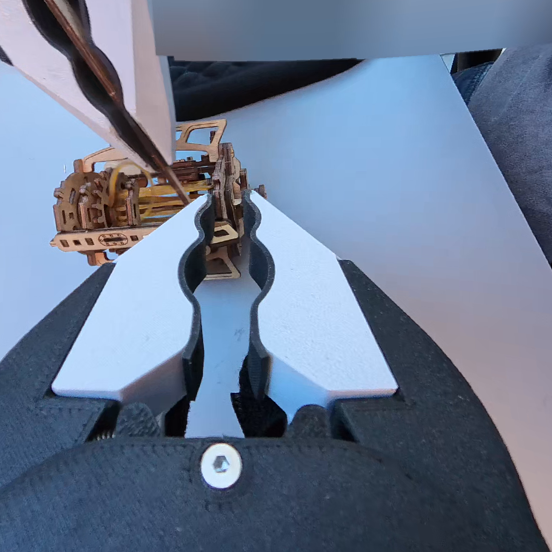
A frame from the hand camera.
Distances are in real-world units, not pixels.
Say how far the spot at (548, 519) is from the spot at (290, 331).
6.2 inches
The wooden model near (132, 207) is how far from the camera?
5.7 inches
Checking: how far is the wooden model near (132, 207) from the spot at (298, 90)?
5.7 inches
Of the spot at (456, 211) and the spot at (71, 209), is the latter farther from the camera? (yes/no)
no
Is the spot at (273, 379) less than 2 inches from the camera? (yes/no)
no
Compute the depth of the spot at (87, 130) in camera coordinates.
9.6 inches
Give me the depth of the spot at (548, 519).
6.6 inches
